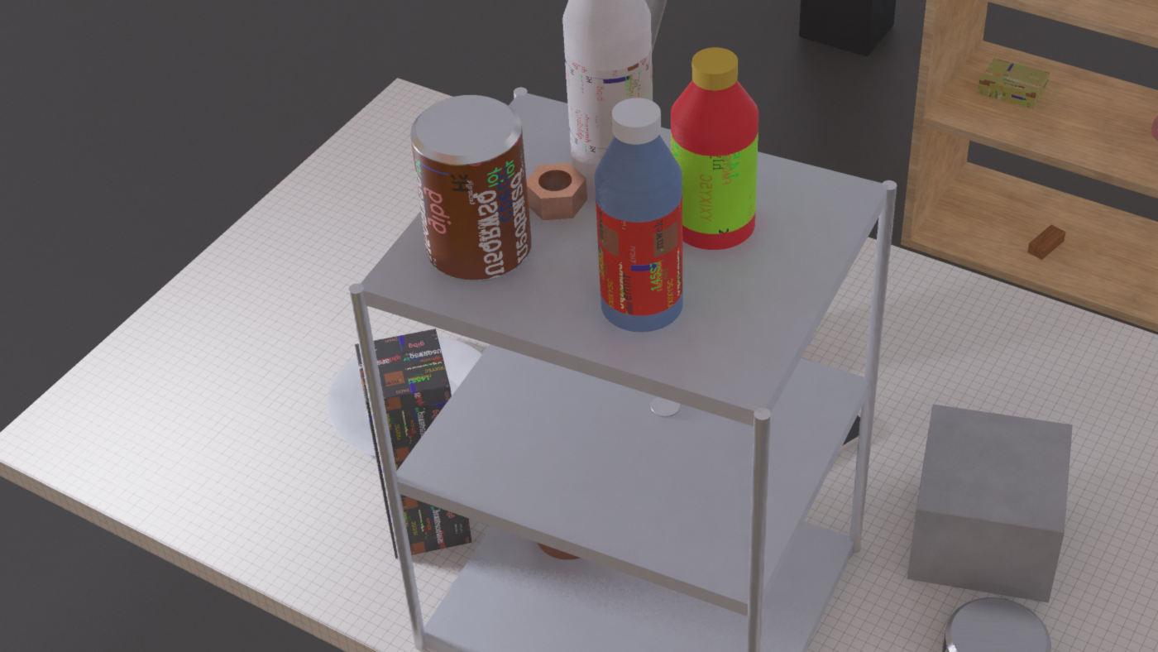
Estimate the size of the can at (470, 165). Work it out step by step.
True size ≈ 12.6 cm
Endpoints: (461, 96), (487, 280)
Size in the image = sqrt((487 - 461)^2 + (280 - 96)^2) = 186 px
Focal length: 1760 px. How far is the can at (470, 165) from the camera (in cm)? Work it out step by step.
Depth = focal length * true size / size in the image = 1760 * 12.6 / 186 = 119.2 cm
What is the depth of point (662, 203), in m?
1.100
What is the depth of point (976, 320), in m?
1.756
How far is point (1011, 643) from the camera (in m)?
1.431
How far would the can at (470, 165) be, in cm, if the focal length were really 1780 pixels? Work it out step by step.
Depth = focal length * true size / size in the image = 1780 * 12.6 / 186 = 120.6 cm
